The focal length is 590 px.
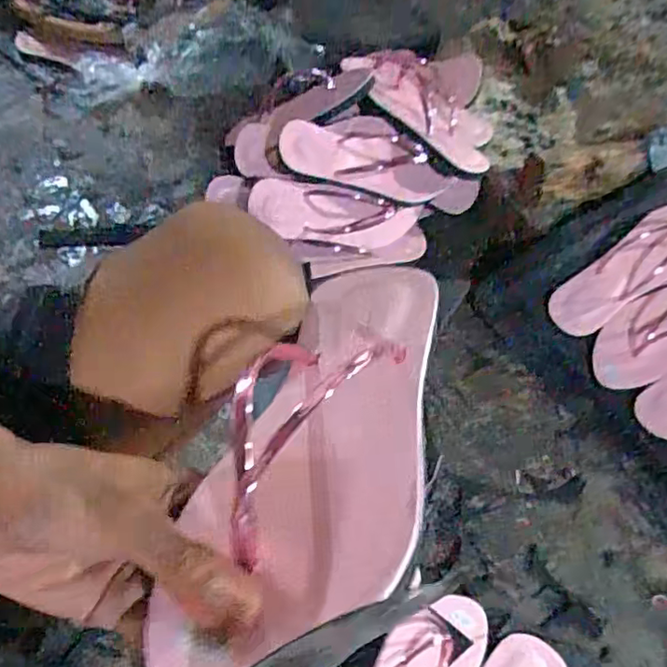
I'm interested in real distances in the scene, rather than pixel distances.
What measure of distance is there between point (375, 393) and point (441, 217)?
63.4 centimetres

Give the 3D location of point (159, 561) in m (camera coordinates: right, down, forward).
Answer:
(-0.066, 0.086, 0.206)

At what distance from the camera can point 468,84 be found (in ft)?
3.163

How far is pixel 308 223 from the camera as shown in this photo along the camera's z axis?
0.850 metres

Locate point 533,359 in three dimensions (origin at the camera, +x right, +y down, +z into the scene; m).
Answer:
(0.248, 0.043, 0.798)

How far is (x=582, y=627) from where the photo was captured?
2.024 feet

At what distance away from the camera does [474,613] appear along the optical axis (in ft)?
1.933

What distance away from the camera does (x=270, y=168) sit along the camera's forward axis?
2.826 ft

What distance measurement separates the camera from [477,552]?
0.650 m

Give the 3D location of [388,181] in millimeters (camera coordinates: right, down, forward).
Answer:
(63, -184, 830)

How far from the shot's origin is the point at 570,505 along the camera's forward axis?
0.706 meters

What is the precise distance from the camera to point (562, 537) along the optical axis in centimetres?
68.0

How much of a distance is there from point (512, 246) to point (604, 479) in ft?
1.058

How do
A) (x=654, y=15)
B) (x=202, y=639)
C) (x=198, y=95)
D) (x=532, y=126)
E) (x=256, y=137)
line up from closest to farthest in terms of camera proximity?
(x=202, y=639)
(x=256, y=137)
(x=532, y=126)
(x=198, y=95)
(x=654, y=15)

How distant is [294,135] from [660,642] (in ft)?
2.372

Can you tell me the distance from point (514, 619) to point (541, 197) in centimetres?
54.8

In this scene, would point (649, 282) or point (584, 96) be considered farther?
point (584, 96)

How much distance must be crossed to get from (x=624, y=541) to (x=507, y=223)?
0.431m

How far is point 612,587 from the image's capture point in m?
0.651

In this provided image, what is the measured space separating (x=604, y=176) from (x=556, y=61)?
1.039 ft

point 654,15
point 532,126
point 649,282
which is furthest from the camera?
point 654,15

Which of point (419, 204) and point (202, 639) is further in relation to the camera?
point (419, 204)

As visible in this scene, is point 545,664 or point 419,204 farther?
point 419,204
